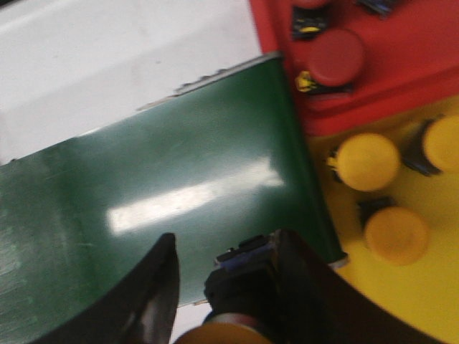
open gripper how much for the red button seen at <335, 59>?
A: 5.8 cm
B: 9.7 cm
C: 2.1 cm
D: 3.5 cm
D
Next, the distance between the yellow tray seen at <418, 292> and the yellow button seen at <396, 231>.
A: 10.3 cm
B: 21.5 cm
A
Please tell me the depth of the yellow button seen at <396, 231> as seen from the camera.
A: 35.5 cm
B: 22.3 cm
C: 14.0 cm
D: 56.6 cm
B
